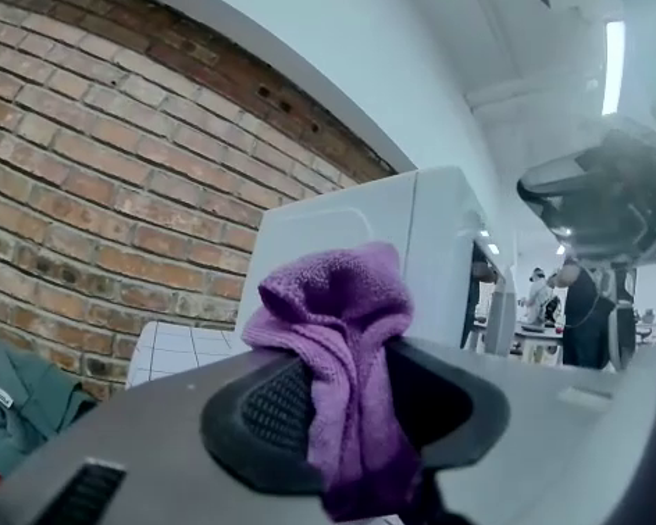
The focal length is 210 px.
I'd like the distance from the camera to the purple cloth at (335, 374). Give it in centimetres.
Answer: 9.2 cm.
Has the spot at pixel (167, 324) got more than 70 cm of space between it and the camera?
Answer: No.
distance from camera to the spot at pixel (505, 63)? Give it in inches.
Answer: 39.1 in.
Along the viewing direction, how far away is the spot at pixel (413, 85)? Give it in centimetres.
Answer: 73.1 cm.
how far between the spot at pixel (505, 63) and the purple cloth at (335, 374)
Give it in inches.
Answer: 101.6 in.
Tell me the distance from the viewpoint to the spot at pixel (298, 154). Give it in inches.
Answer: 22.4 in.
